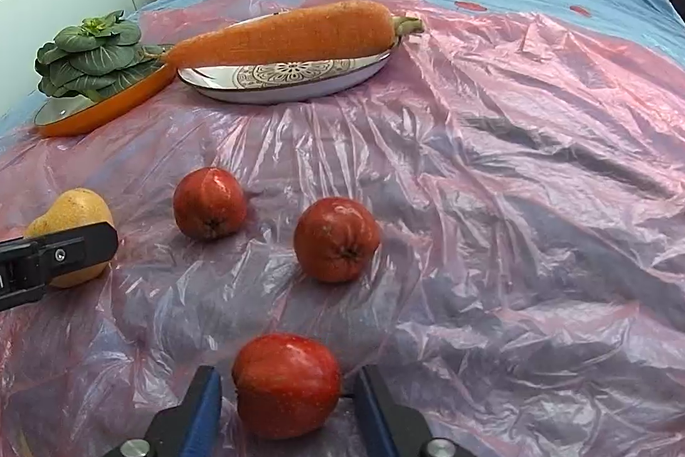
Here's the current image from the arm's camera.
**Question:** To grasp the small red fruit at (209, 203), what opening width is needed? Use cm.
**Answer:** about 3.3 centimeters

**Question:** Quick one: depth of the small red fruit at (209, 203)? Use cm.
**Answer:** about 16.4 centimeters

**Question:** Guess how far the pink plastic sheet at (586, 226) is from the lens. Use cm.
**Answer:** about 12.6 centimeters

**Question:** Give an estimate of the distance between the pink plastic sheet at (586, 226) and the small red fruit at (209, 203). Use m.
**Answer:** about 0.164 meters

